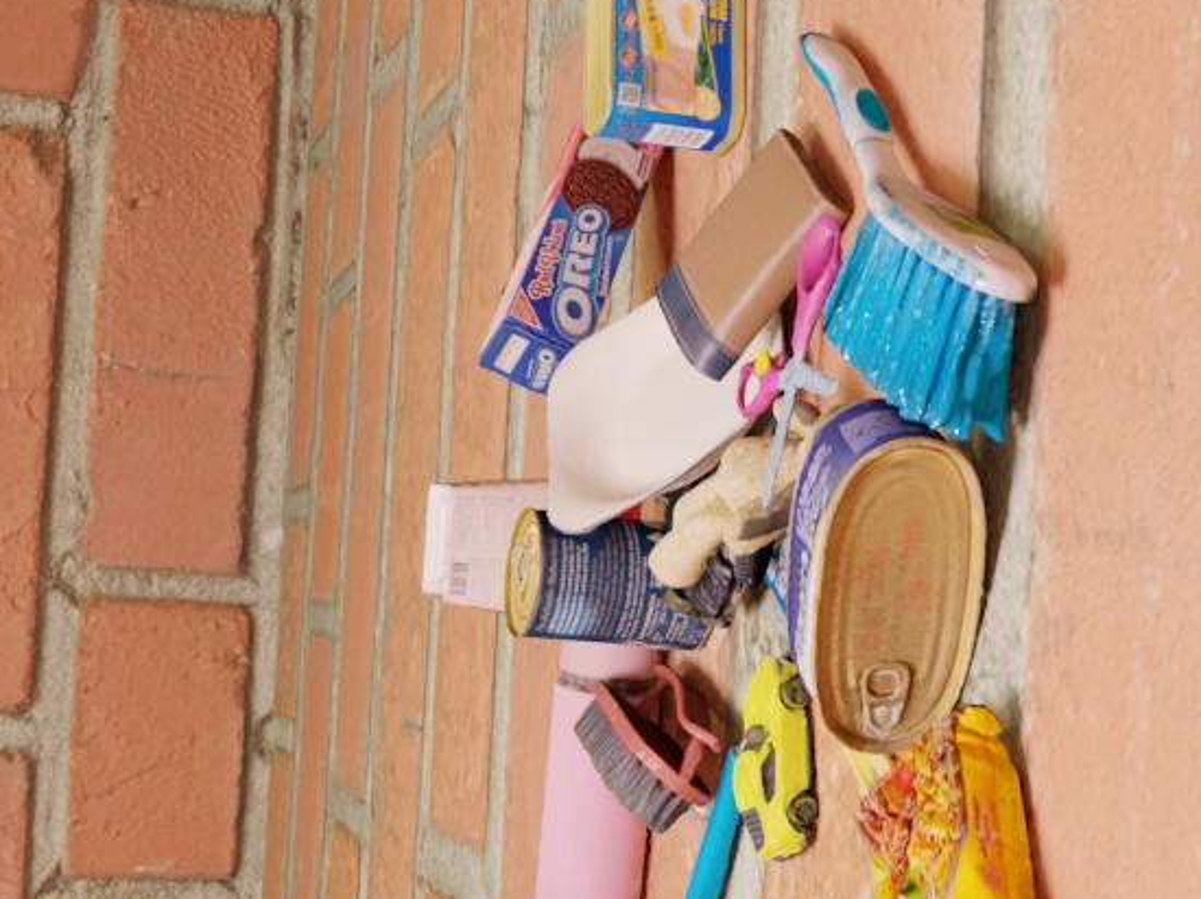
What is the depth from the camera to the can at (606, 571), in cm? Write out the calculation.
Edges: (504, 606), (709, 627)
True span across the view ~ 11.9 cm
Apparent span = sqrt((709 - 504)**2 + (627 - 606)**2) = 206 px
Focal length ~ 2000 px
Distance = focal length * true span / apparent span = 2000 * 11.9 / 206 = 115.5 cm
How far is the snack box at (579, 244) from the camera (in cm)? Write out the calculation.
Edges: (622, 141), (518, 385)
True span across the view ~ 16.6 cm
Apparent span = sqrt((622 - 518)**2 + (385 - 141)**2) = 265 px
Distance = focal length * true span / apparent span = 2000 * 16.6 / 265 = 125.3 cm
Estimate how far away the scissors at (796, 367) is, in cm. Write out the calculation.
Edges: (830, 216), (765, 507)
True span across the view ~ 13.1 cm
Apparent span = sqrt((830 - 765)**2 + (507 - 216)**2) = 298 px
Distance = focal length * true span / apparent span = 2000 * 13.1 / 298 = 87.9 cm
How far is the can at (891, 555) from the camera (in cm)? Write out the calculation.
Edges: (920, 425), (842, 743)
True span across the view ~ 13.8 cm
Apparent span = sqrt((920 - 842)**2 + (743 - 425)**2) = 327 px
Distance = focal length * true span / apparent span = 2000 * 13.8 / 327 = 84.4 cm
